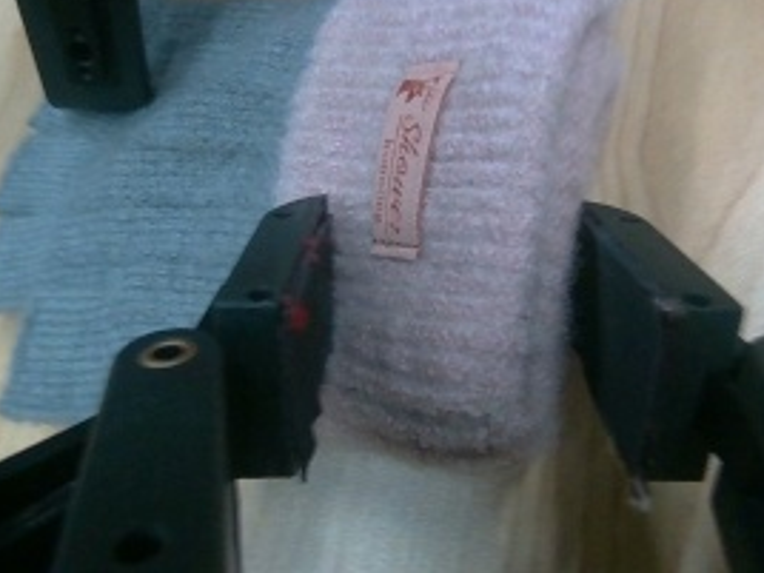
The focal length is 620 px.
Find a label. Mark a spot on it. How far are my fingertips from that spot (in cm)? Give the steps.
Where the fingertips would meet: pixel (446, 272), depth ≈ 11.4 cm
Label: pixel (409, 161), depth ≈ 9.6 cm
Ahead = object depth − fingertip depth = 9.6 − 11.4 = -1.8 cm
Right of the fingertips ≈ -0.7 cm
Down from the fingertips ≈ -1.8 cm
Distance = √(ahead² + right² + down²) = √((-1.8)² + (-0.7)² + (-1.8)²) = 2.6 cm
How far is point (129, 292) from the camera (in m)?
0.133
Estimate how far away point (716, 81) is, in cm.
11.7
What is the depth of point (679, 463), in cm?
7.3
